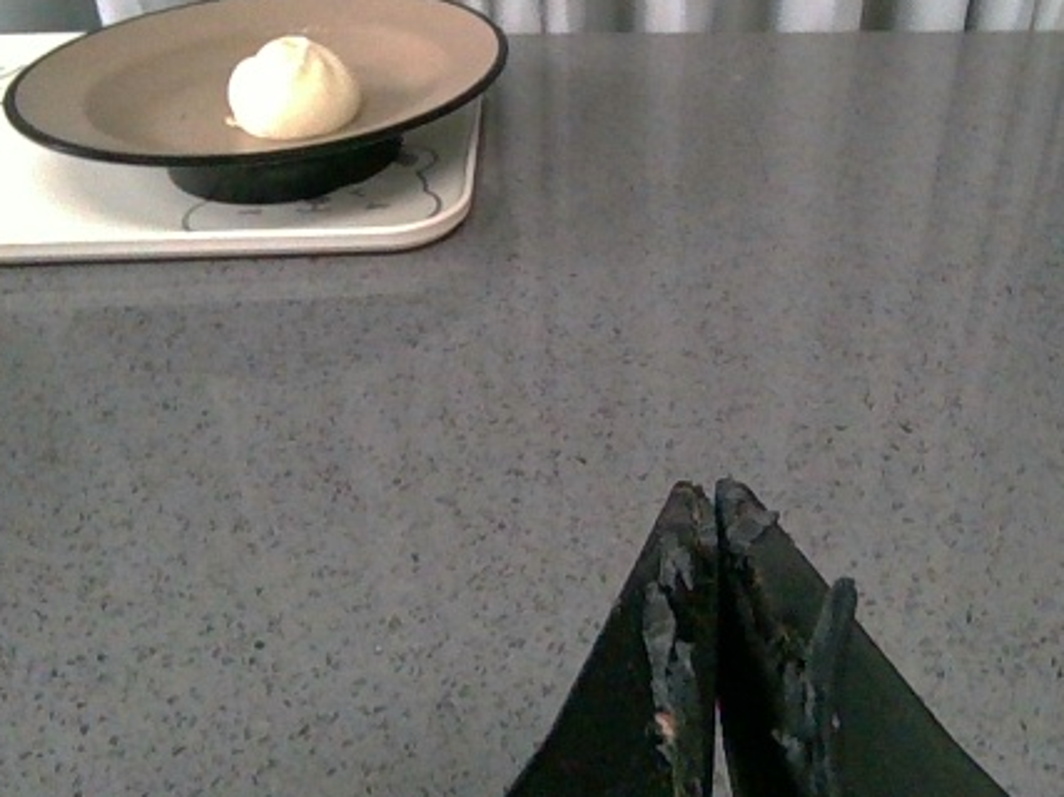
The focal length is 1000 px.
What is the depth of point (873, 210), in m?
0.457
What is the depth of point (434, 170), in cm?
48.2
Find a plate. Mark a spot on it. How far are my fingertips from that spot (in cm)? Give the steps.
Where the fingertips would meet: pixel (684, 509), depth ≈ 10.0 cm
Plate: pixel (133, 93), depth ≈ 48.3 cm
Forward = object depth - fingertip depth = 48.3 - 10.0 = 38.3 cm
Right of the fingertips ≈ -23.9 cm
Down from the fingertips ≈ -11.7 cm
Distance = √(forward² + right² + down²) = √(38.3² + (-23.9)² + (-11.7)²) = 46.6 cm
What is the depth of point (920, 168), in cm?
49.8
